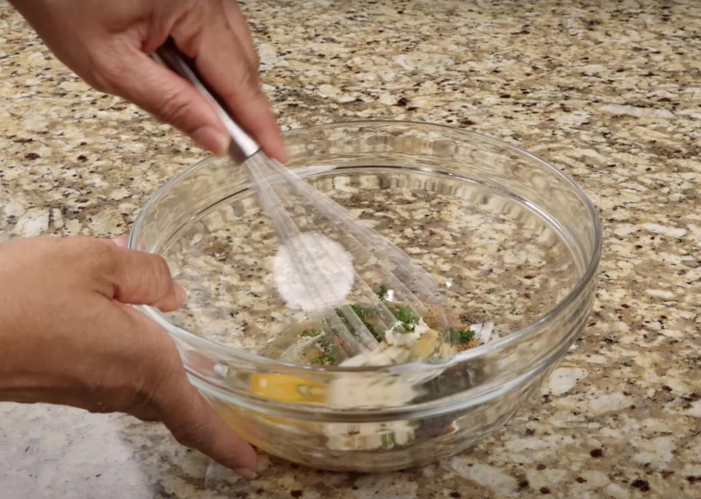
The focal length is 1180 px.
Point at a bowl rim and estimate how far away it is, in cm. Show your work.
Position in the image: (393, 369)
Edges: (137, 306), (600, 242)
Size in pixels = √((600 − 137)² + (306 − 242)²) = 467 px
Actual size ≈ 21.8 cm
Depth = focal length × actual size / size in pixels = 1180 × 21.8 / 467 = 55.1 cm
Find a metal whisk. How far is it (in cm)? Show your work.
Position in the image: (322, 253)
Edges: (159, 48), (398, 328)
Size in pixels = √((398 − 159)² + (328 − 48)²) = 368 px
Actual size ≈ 21.8 cm
Depth = focal length × actual size / size in pixels = 1180 × 21.8 / 368 = 69.9 cm
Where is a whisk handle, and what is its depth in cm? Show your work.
Position in the image: (196, 79)
Edges: (163, 43), (252, 154)
Size in pixels = √((252 − 163)² + (154 − 43)²) = 142 px
Actual size ≈ 7.6 cm
Depth = focal length × actual size / size in pixels = 1180 × 7.6 / 142 = 63.2 cm
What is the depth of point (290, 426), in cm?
56.7
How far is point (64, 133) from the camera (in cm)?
91.8
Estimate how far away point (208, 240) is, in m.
0.711
